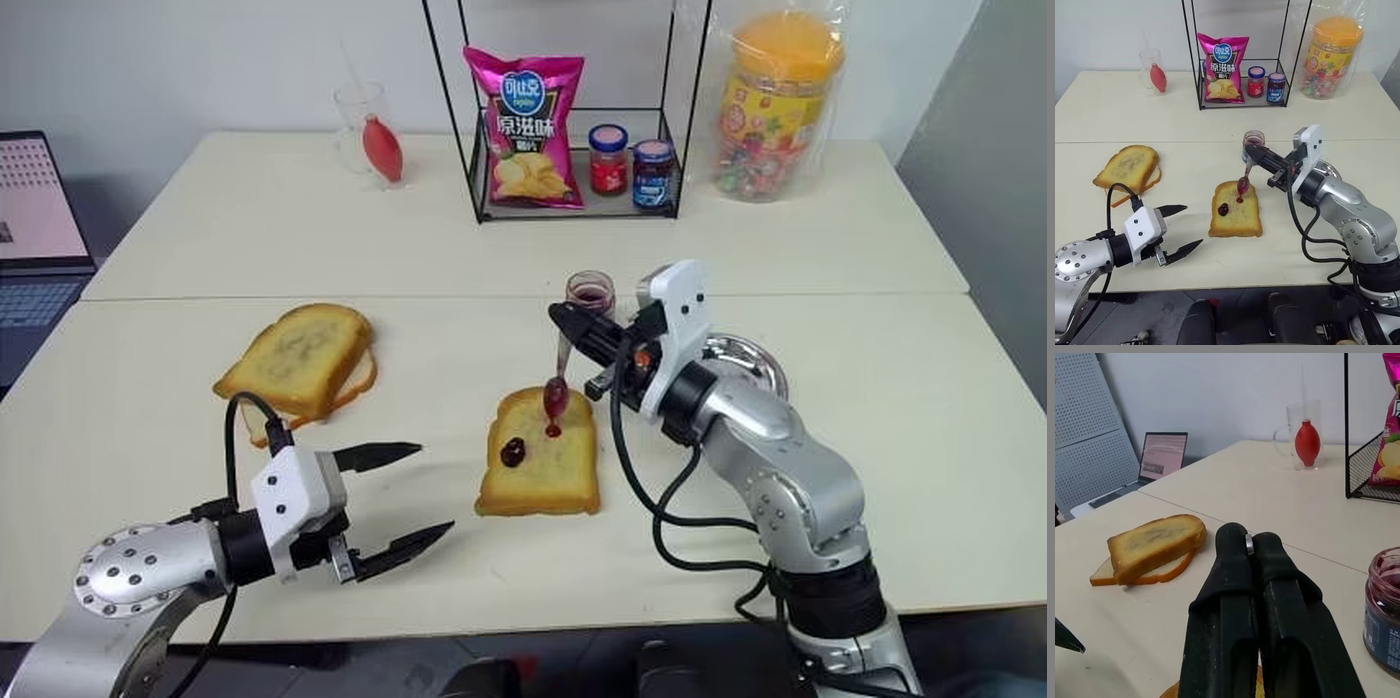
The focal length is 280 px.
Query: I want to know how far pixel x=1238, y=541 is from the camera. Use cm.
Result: 9.1 cm.
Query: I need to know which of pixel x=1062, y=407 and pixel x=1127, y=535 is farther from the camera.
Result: Pixel x=1062, y=407.
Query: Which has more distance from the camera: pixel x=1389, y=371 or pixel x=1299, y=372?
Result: Pixel x=1299, y=372.
